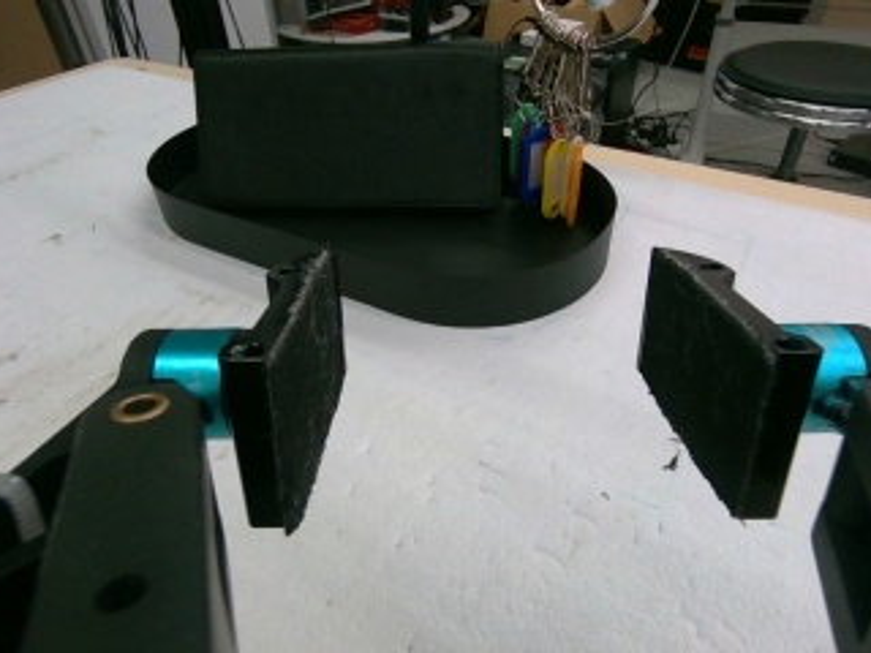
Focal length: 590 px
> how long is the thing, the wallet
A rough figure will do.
7 inches
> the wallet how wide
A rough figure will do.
4 inches
